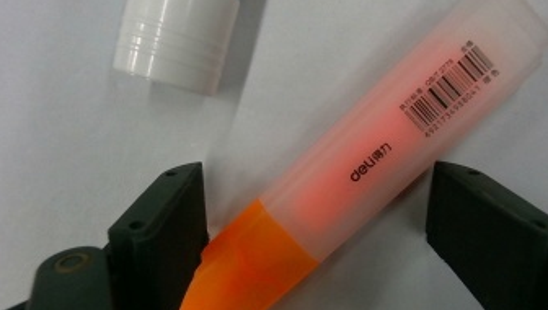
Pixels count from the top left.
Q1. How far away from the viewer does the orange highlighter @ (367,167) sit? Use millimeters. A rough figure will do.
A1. Close to 87 millimeters.

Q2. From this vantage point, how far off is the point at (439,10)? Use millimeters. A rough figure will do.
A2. It's 95 millimeters away.

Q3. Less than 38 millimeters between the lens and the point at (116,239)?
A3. No

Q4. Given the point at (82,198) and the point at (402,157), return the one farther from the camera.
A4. The point at (82,198).

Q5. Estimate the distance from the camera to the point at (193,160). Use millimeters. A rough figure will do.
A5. I'd say 107 millimeters.

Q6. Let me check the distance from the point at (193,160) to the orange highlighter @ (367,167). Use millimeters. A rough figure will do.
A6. They're about 51 millimeters apart.

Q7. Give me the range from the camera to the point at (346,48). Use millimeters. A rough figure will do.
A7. That's 99 millimeters.

